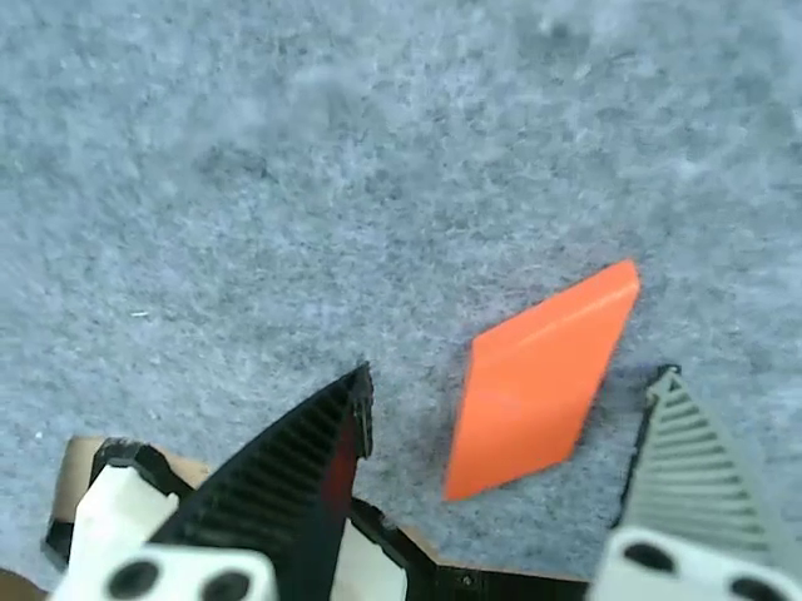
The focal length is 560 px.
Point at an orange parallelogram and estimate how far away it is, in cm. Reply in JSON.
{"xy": [539, 366], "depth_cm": 11.5}
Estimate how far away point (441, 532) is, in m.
0.162
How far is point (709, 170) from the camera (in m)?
0.095
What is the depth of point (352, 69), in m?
0.094
